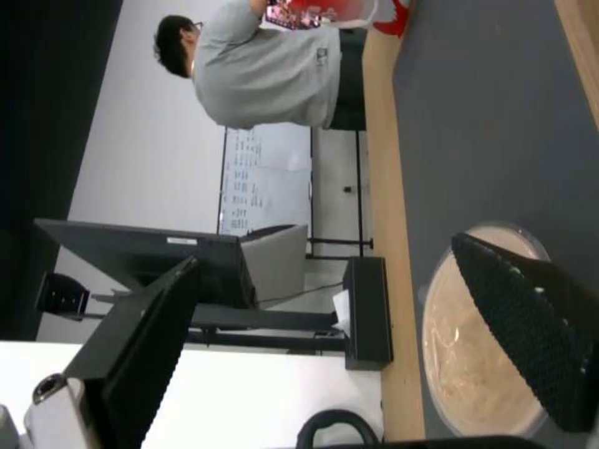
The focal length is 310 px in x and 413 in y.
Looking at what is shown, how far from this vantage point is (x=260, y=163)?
10.484ft

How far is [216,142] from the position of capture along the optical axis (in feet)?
10.64

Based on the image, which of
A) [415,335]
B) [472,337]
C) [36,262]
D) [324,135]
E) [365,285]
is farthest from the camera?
[324,135]

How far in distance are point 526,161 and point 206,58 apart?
49.70 inches

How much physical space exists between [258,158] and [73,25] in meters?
2.18

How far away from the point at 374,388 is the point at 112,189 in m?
3.14

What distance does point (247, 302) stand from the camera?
105.8cm

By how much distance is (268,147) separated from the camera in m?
3.25

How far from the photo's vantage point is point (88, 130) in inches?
123.02

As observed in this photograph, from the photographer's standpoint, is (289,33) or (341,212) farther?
(341,212)

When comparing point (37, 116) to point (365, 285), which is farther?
point (37, 116)

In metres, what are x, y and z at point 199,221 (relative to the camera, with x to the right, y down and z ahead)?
(-0.997, -0.042, 3.058)

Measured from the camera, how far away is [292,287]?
2.15 metres

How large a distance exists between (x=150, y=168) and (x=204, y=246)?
105.76 inches

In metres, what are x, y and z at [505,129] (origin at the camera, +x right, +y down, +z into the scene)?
(0.245, -0.087, 0.355)

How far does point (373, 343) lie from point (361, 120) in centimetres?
91.0

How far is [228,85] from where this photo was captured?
1.32 metres

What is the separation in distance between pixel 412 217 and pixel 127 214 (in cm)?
309.3

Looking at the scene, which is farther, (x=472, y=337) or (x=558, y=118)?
(x=472, y=337)

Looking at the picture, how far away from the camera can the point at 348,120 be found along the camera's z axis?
55.59 inches

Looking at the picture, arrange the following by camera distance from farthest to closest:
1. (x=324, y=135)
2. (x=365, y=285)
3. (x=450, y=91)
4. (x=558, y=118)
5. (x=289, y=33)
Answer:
(x=324, y=135), (x=289, y=33), (x=365, y=285), (x=450, y=91), (x=558, y=118)

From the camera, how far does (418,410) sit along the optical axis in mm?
561

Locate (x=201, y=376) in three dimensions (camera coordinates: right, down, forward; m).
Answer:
(-0.252, 0.292, 0.784)
